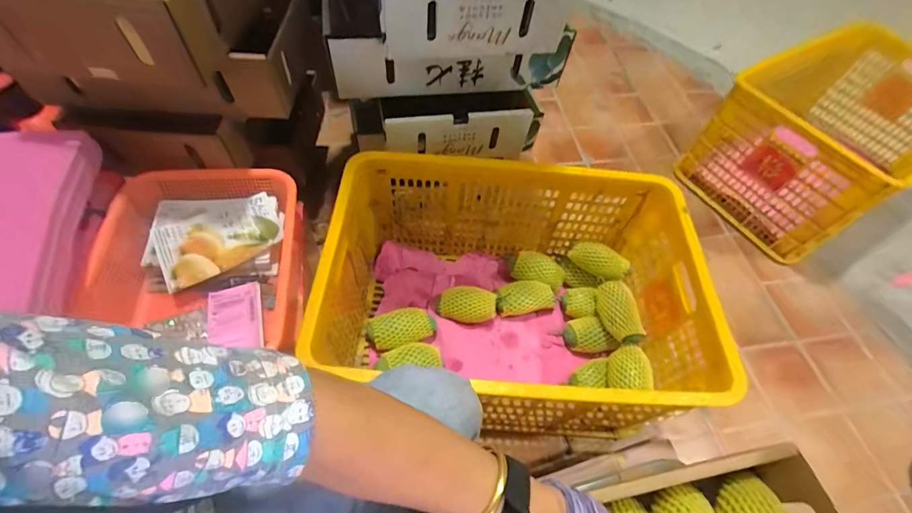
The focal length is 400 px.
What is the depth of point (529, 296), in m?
0.843
